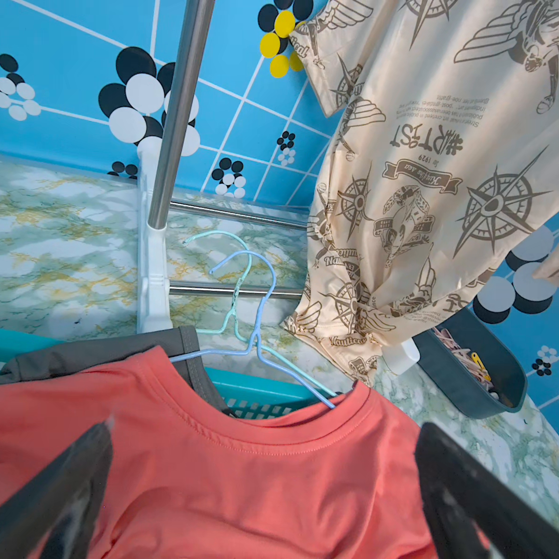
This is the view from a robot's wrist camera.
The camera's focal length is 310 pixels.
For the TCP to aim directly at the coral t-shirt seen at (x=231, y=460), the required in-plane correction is 0.02 m left and 0.14 m down.
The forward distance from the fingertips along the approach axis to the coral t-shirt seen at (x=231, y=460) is 0.08 m.
